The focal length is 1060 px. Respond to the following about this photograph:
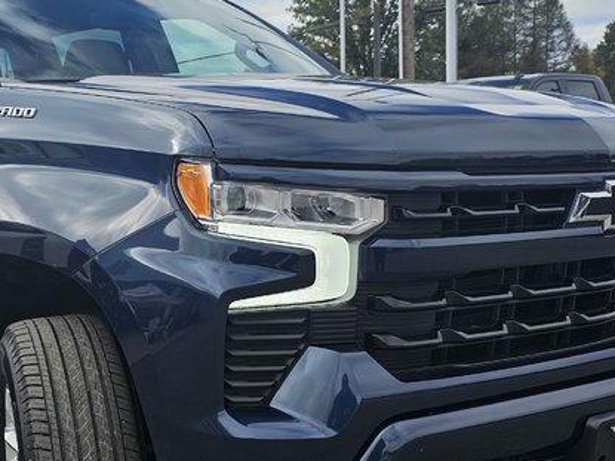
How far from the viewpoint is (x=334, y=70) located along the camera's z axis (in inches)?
149

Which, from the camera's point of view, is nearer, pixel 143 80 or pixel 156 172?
pixel 156 172

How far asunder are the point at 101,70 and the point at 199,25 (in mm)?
662

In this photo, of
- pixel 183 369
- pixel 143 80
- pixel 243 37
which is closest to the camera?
pixel 183 369

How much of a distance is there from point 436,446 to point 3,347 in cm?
102

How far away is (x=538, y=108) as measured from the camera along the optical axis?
2593 millimetres

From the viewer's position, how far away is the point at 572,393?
7.82 ft

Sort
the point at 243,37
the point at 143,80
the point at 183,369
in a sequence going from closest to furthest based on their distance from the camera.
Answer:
the point at 183,369, the point at 143,80, the point at 243,37

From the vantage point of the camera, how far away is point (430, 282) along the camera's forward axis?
2.19m

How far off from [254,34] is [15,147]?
1531 millimetres

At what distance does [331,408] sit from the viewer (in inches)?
80.9

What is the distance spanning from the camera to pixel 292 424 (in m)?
2.06

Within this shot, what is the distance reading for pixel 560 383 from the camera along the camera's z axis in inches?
94.2

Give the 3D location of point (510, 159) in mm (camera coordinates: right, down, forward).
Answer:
(430, -152, 2354)

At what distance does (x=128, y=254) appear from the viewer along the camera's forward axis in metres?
2.19

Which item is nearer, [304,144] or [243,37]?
[304,144]

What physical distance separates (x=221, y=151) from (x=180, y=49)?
4.87ft

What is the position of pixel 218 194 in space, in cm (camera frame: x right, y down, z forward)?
(-18, -7, 213)

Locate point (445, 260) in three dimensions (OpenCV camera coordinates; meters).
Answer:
(0.27, 0.06, 2.18)

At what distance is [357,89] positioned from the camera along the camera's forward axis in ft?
8.79

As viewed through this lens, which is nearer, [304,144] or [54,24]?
[304,144]

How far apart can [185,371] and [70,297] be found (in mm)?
649

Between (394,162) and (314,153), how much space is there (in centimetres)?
17
